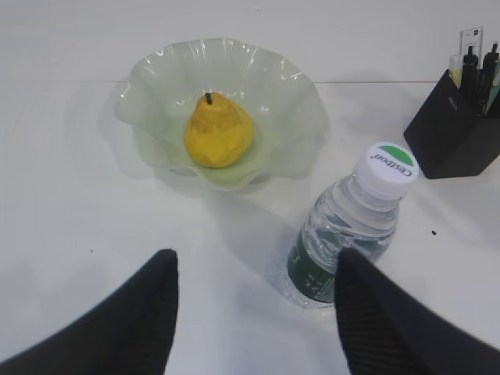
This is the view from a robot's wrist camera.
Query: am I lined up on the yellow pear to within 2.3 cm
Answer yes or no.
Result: No
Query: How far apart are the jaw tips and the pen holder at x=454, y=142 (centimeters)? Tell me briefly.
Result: Around 36.3 cm to the pen holder.
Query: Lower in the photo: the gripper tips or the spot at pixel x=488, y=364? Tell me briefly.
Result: The spot at pixel x=488, y=364 is lower in the photo.
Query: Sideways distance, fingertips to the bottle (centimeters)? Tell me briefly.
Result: Just about 6.2 cm to the right.
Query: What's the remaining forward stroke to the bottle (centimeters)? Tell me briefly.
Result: That'd be 11.7 cm.
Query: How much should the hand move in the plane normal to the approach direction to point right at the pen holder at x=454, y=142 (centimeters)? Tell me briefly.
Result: It's 20.9 cm to the right and 3.9 cm down.
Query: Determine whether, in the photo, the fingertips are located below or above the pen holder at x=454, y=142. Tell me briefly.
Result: The fingertips appear below the pen holder at x=454, y=142 in the photo.
